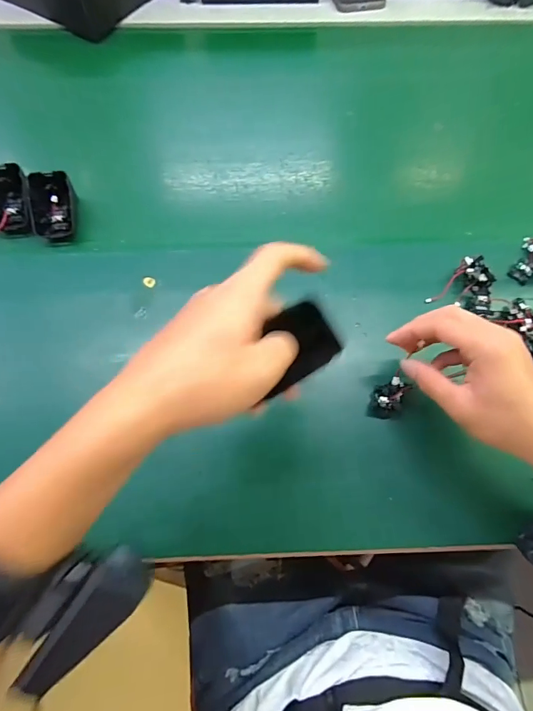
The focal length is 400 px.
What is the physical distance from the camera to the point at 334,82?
1.15m

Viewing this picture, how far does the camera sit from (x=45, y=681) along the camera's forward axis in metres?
0.20

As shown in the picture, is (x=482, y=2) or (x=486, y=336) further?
(x=482, y=2)

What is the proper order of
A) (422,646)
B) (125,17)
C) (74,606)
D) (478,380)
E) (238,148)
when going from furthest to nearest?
(238,148) → (125,17) → (422,646) → (478,380) → (74,606)

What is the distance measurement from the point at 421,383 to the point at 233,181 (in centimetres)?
32.1

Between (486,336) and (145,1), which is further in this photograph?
(145,1)

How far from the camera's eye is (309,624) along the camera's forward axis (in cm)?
42.0

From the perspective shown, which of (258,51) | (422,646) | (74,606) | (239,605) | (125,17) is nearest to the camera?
(74,606)

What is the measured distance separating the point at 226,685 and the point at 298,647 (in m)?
0.08

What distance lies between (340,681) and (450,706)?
9.1cm

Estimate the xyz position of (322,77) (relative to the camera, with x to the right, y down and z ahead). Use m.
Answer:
(0.164, -0.806, 1.128)

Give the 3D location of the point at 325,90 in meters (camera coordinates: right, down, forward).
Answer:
(0.175, -0.780, 1.144)

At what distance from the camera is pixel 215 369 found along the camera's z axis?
0.20m

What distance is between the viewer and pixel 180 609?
1.263 feet

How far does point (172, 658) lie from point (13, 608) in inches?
9.43

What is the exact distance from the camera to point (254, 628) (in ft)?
1.41

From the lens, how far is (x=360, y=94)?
116.9 cm

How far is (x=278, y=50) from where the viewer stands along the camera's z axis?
1026 mm

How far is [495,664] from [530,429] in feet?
1.03

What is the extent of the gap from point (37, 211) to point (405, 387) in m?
0.42

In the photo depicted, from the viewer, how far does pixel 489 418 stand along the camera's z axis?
279 mm

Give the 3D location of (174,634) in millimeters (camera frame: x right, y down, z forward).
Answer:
(-80, 245, 371)

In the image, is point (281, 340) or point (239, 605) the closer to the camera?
point (281, 340)
